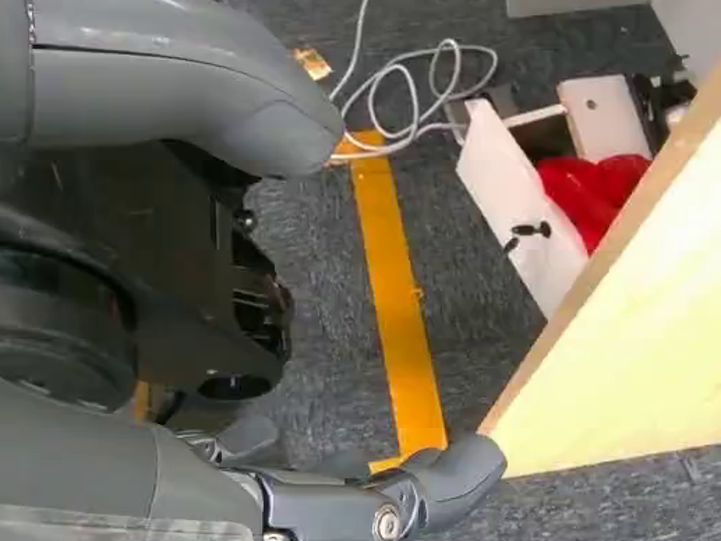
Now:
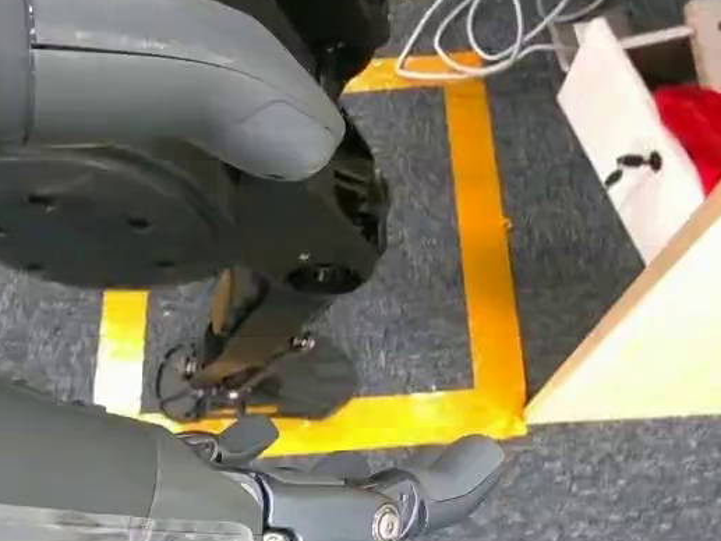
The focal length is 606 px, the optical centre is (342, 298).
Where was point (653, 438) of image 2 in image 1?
[571, 488]
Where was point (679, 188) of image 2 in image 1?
[567, 252]
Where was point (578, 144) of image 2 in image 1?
[478, 212]
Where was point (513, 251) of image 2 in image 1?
[427, 318]
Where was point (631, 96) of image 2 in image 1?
[518, 169]
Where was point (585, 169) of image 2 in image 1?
[485, 236]
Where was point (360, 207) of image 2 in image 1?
[264, 319]
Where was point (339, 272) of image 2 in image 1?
[248, 379]
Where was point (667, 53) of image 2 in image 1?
[546, 129]
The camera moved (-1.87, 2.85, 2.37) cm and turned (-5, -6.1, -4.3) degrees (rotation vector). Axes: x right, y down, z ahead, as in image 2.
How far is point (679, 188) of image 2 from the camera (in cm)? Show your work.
Match in image 1: (567, 252)
Lens distortion: small
Without the rotation = (567, 252) rotated by (5, 6.1, 4.3) degrees = (651, 215)
Parallax in x = 651 − 679 = -28 px
Pixels from centre = 651 − 342 = 309 px
Depth = (focal length × move right − pixels from centre × move ahead) / parallax = (606 × (-1.87) − 309 × 2.37) / (-28) = (-1133.22 − 732.33) / (-28) = -1865.55 / (-28) = 66.6 cm
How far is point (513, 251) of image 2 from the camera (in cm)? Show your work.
Match in image 1: (427, 318)
Lens distortion: small
Without the rotation = (427, 318) rotated by (5, 6.1, 4.3) degrees = (494, 274)
Parallax in y = 274 − 251 = 23 px
Pixels from centre = 274 − 298 = -24 px
Depth = (focal length × move down − pixels from centre × move ahead) / parallax = (606 × 2.85 − (-24) × 2.37) / 23 = (1727.1 − (-56.88)) / 23 = 1783.98 / 23 = 77.6 cm
